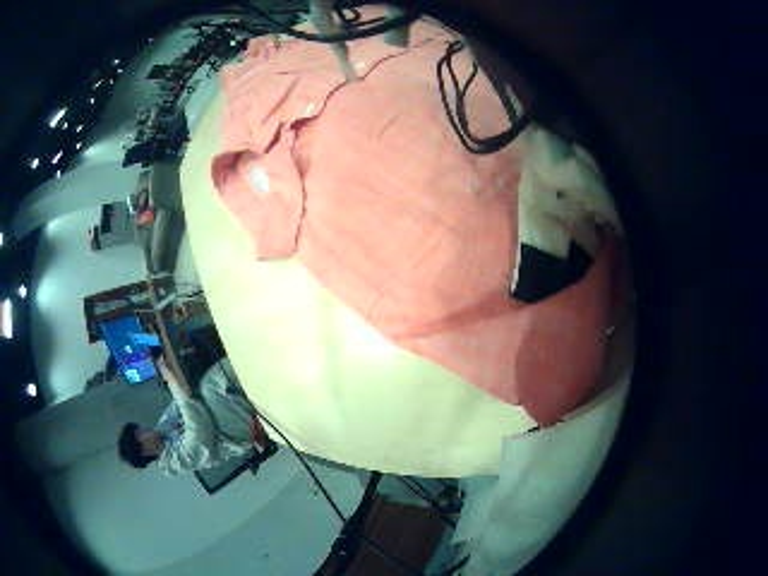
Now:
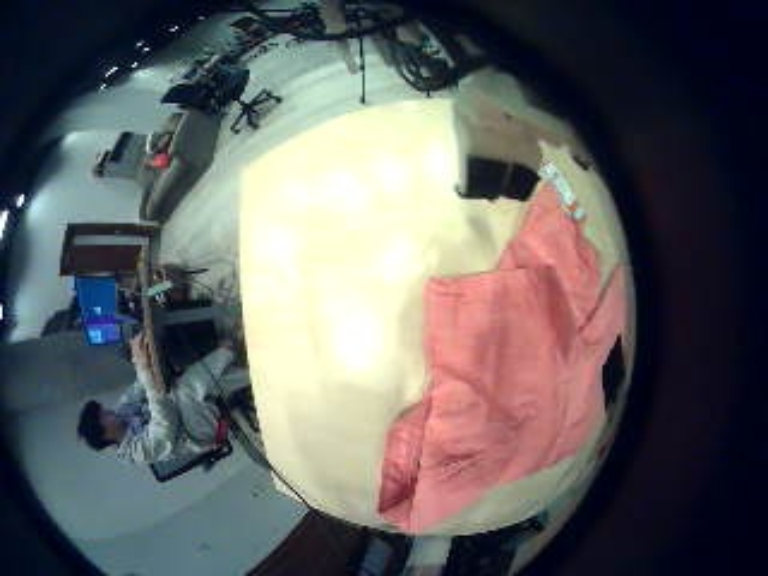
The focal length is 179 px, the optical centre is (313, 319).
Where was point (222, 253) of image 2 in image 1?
hidden
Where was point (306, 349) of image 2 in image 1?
[217, 235]
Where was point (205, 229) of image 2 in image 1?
hidden
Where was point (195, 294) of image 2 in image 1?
hidden
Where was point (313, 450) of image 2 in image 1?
[255, 341]
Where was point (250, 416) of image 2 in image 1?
hidden
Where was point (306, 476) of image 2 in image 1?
[272, 395]
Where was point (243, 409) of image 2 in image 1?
hidden
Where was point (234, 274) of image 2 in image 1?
hidden
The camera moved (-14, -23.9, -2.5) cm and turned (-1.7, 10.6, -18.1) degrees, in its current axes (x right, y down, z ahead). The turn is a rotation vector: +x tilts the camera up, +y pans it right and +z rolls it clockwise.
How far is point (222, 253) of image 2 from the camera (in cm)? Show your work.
In image 1: hidden, so can't triangulate
Estimated depth ≈ 159.9 cm
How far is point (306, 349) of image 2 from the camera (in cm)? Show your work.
In image 1: (217, 235)
Lens distortion: too large to triangulate
Estimated depth ≈ 25.0 cm
